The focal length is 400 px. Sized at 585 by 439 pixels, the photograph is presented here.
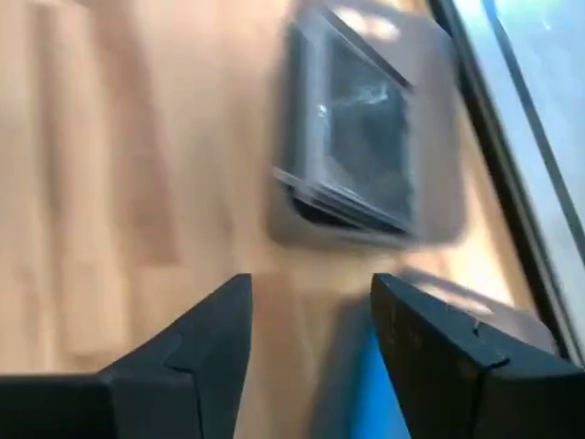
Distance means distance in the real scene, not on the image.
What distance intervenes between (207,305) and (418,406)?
0.048 m

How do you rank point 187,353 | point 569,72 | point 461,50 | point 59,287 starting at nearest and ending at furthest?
point 187,353 → point 59,287 → point 461,50 → point 569,72

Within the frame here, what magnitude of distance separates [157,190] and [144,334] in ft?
0.348

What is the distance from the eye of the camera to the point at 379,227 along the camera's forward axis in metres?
0.298

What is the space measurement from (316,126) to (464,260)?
0.206 metres

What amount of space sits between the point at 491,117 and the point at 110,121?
369 mm

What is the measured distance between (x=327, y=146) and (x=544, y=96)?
1.909 m

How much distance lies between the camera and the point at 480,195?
1.314 ft

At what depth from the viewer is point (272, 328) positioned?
29.7 centimetres

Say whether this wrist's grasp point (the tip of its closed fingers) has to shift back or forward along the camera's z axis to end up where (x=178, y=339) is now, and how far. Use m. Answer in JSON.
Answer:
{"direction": "back", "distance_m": 0.042}

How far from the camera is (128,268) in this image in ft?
0.906

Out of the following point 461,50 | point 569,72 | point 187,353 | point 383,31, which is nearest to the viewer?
point 187,353

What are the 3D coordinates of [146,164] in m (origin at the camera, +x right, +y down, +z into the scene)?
(-0.113, -0.043, 0.302)

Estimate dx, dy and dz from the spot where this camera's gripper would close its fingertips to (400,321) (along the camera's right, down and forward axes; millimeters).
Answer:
(16, 3, -24)

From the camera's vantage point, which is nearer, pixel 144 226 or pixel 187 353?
pixel 187 353

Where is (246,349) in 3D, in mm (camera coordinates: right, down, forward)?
(-11, 31, 95)

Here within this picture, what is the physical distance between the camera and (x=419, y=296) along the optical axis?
0.292 feet

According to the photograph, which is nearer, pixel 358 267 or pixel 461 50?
pixel 358 267

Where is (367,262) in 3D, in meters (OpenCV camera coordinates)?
(0.063, 0.037, 0.338)

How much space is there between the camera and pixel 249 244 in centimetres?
31.0

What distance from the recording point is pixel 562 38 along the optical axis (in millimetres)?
1921

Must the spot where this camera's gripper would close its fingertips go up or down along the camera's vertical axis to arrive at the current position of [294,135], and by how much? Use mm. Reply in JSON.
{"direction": "up", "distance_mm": 76}

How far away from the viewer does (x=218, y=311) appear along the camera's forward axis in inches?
3.16

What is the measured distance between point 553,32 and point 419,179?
213.4 centimetres

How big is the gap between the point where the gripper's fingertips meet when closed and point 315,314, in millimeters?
209

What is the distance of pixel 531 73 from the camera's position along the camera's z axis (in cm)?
178.3
